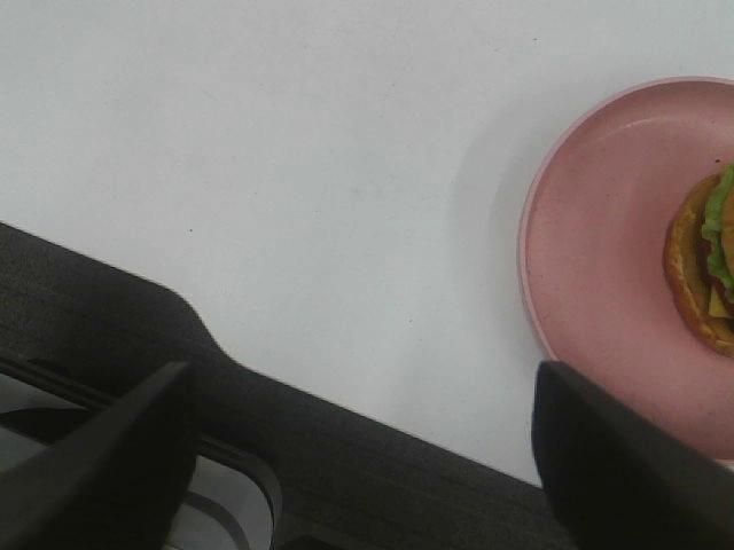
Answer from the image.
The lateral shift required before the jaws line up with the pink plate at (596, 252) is 0.131 m to the right.
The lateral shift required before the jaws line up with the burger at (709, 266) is 0.161 m to the right.
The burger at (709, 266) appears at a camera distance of 0.268 m.
